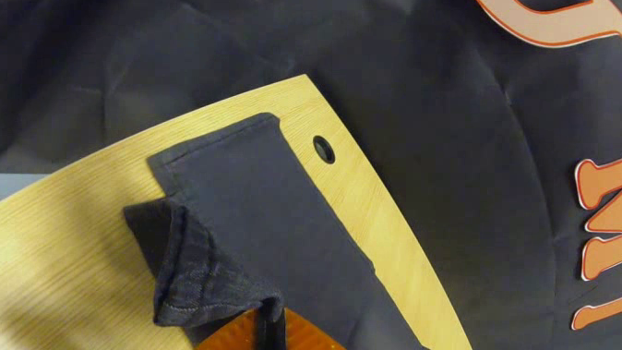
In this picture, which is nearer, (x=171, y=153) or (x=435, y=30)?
(x=171, y=153)

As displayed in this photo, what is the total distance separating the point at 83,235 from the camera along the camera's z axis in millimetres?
169

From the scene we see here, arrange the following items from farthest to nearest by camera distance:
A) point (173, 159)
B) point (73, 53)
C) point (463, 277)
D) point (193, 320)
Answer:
point (463, 277), point (73, 53), point (173, 159), point (193, 320)

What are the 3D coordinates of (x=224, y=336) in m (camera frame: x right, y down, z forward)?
(-0.031, 0.070, 0.094)

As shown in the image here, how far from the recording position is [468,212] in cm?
59.7

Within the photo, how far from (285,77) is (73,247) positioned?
0.603 meters

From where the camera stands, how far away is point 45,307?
0.389 ft

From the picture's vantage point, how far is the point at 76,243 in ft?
0.531

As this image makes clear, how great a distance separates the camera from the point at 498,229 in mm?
561

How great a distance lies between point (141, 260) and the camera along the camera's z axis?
199 millimetres

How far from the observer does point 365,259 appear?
1.528ft

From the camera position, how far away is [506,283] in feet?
1.964

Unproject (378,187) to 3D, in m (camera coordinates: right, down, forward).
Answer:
(0.153, 0.032, 0.648)

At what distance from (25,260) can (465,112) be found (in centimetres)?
65.5

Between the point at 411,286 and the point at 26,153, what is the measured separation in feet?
3.735

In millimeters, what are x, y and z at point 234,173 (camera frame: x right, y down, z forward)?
(-86, -3, 326)

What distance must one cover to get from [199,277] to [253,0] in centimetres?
62.4

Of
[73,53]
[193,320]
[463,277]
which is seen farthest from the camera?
[463,277]

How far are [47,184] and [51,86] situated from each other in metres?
0.597

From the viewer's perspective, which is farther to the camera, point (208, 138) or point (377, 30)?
point (377, 30)

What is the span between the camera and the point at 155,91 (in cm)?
63.6

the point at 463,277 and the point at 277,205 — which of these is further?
the point at 463,277

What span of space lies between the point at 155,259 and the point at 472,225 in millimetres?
643
